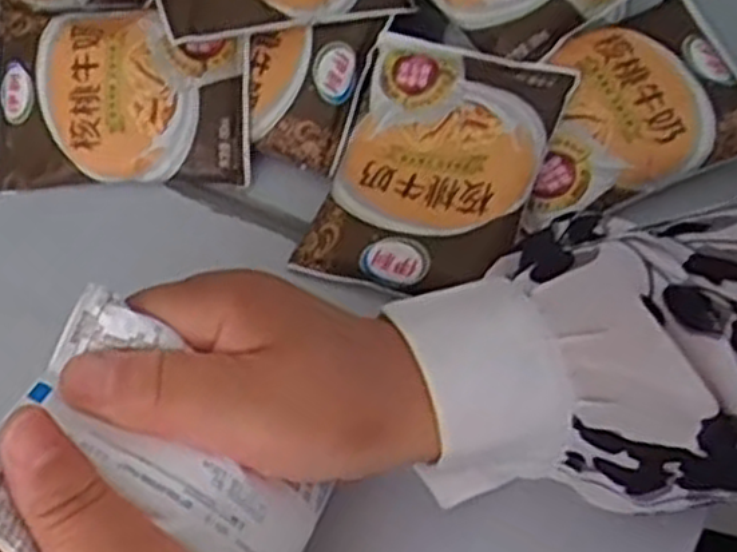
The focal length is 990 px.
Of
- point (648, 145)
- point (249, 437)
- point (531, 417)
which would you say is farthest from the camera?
point (648, 145)

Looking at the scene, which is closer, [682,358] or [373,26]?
[682,358]

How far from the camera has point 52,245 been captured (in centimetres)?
47.3

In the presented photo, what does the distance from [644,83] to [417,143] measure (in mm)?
109

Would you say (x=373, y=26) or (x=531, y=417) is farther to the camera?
(x=373, y=26)

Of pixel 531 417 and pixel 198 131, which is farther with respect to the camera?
pixel 198 131

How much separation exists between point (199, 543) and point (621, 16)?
13.59 inches

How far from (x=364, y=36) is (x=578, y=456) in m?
0.24

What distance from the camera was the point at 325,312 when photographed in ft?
1.11

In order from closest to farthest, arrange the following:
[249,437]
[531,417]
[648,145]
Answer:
[249,437]
[531,417]
[648,145]

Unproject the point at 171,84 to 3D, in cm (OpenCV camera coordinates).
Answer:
(-9.6, -9.3, 48.3)

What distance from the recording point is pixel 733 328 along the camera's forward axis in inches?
13.83

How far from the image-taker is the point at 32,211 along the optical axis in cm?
47.9

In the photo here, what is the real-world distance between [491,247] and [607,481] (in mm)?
126

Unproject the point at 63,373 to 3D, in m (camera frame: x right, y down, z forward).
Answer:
(-0.094, 0.030, 0.306)

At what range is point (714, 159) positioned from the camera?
461 millimetres

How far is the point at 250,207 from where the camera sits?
0.49m

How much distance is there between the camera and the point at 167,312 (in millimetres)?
317

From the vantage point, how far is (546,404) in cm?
34.1

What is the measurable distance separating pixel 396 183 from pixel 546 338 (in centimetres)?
14.6

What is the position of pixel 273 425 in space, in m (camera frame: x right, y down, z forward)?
(-0.029, 0.045, 0.301)

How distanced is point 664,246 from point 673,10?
17.2 centimetres

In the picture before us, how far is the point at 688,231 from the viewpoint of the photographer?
37.8 centimetres
